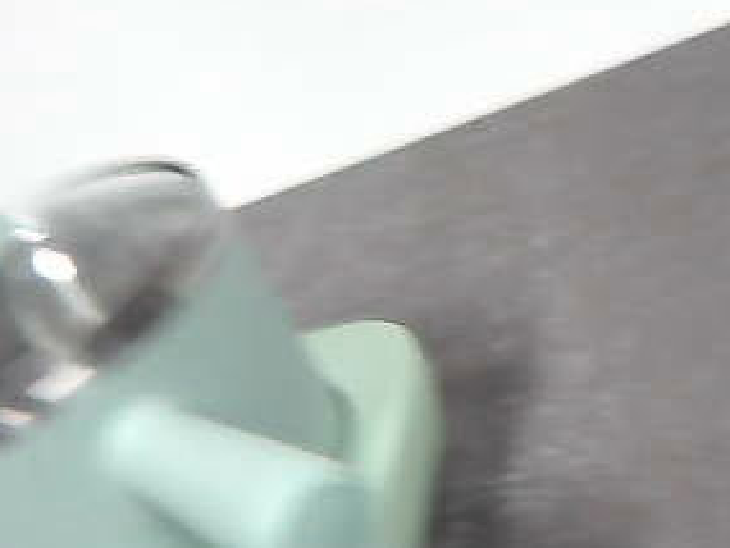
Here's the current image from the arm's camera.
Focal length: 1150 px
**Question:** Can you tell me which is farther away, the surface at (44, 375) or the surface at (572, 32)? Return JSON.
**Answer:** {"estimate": "surface at (572, 32)"}

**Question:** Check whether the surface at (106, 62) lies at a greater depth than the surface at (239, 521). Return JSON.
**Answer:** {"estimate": true}

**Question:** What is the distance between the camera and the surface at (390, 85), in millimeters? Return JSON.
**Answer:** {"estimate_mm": 757}

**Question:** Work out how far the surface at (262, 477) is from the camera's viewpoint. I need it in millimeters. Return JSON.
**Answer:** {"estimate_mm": 264}

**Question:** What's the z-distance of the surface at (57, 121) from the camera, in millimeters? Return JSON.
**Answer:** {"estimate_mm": 813}

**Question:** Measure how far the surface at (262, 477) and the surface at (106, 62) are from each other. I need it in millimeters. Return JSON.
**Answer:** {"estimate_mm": 569}

